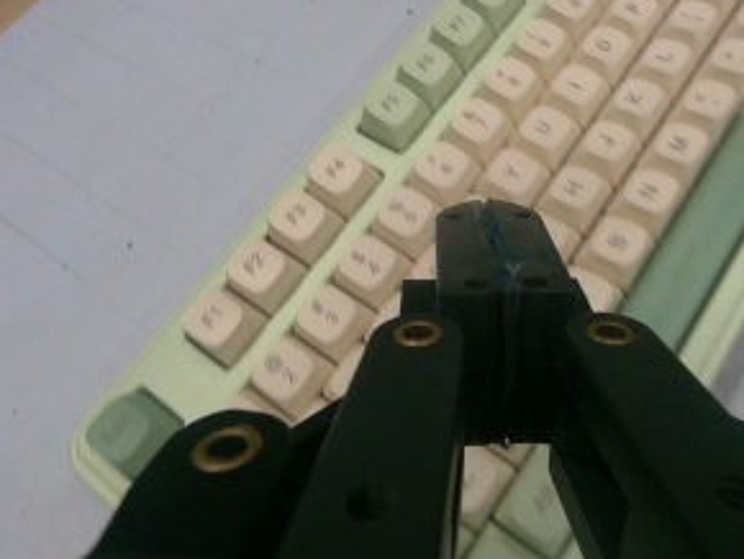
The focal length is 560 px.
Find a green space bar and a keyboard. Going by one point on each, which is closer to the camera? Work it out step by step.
Green space bar: at (691, 260), depth: about 15.0 cm
Keyboard: at (637, 103), depth: about 17.2 cm
Comparison: 15.0 < 17.2
Closer: green space bar
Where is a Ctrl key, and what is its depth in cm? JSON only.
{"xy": [132, 429], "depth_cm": 14.8}
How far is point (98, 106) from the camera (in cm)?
25.9
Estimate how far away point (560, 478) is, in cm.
8.3
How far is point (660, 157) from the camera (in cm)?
16.4
